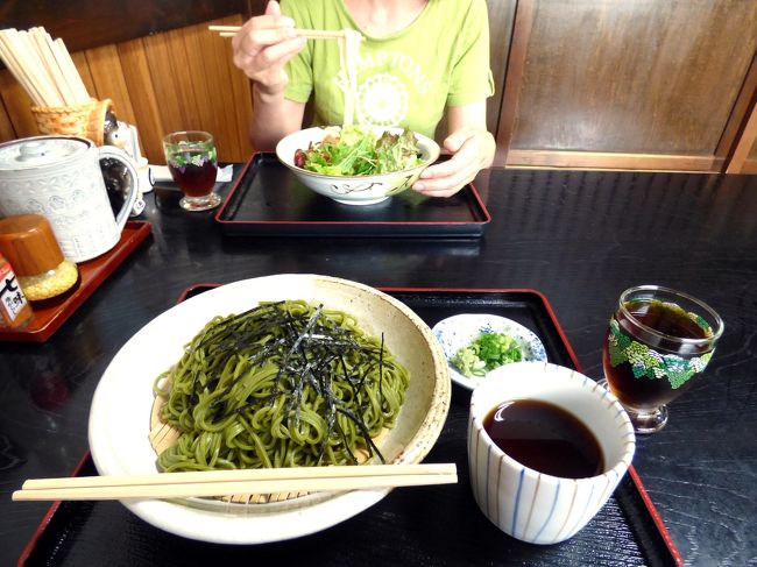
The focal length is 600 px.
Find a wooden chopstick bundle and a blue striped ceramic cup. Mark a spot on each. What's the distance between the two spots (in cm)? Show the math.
Wooden chopstick bundle: at (233, 481), depth ≈ 30.5 cm
Blue striped ceramic cup: at (533, 488), depth ≈ 29.5 cm
Offset across the image ≈ 15.0 cm
Depth offset = 30.5 − 29.5 = 1.0 cm
Total distance = √(offset across the image² + depth offset²) = √(15.0² + 1.0²) = 15.0 cm
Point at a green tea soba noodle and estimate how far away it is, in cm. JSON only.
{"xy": [280, 391], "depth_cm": 36.5}
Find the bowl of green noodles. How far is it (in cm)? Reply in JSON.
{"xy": [270, 399], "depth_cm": 36.0}
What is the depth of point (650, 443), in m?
0.376
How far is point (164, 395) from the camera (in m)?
0.381
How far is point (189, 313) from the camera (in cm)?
41.3
